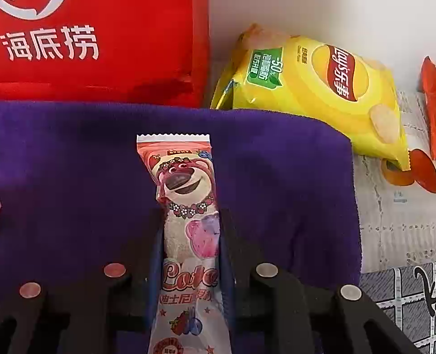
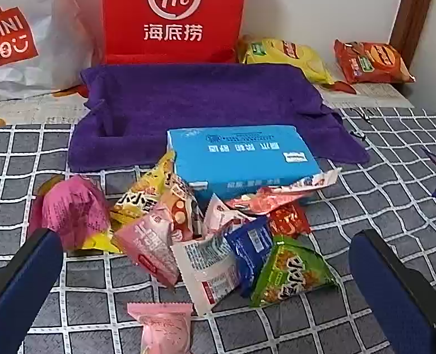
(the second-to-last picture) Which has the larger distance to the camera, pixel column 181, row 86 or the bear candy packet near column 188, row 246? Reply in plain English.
Looks like pixel column 181, row 86.
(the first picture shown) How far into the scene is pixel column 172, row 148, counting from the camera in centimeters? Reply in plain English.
About 13.3 cm from the camera.
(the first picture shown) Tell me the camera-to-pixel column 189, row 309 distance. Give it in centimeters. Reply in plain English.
Estimated at 9.6 cm.
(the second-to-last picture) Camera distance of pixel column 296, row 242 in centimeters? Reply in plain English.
Pixel column 296, row 242 sits about 17.5 cm away.
